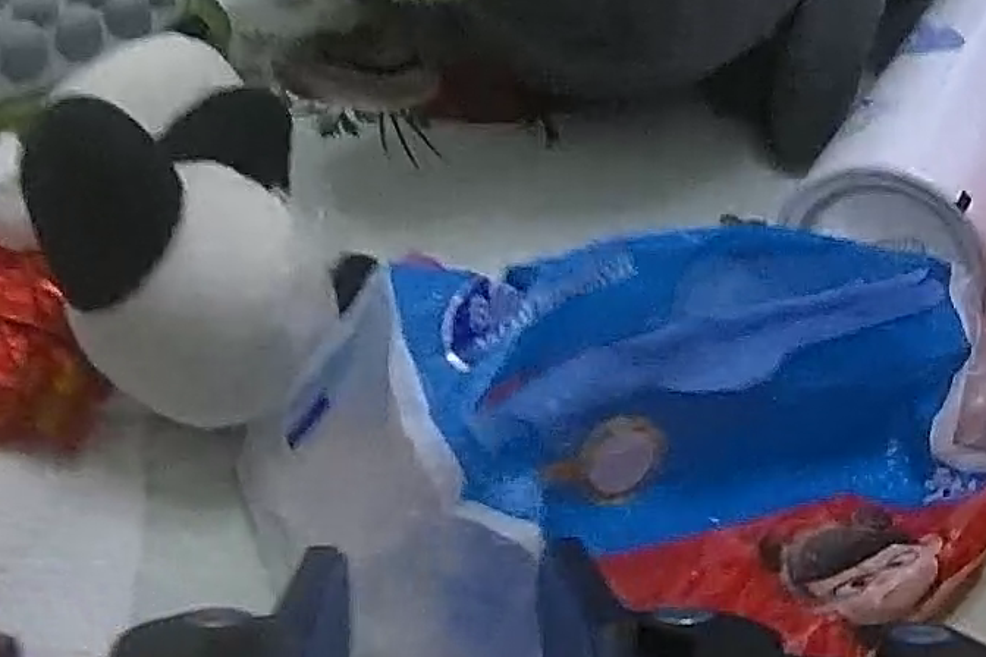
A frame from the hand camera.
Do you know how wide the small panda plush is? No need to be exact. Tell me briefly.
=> roughly 0.07 m
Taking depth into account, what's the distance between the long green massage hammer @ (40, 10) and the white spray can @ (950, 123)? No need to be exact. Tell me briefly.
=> 0.24 m or so.
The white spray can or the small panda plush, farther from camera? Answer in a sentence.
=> That would be the white spray can.
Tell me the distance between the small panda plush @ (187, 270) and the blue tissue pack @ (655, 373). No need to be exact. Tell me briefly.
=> Looks like 0.08 m.
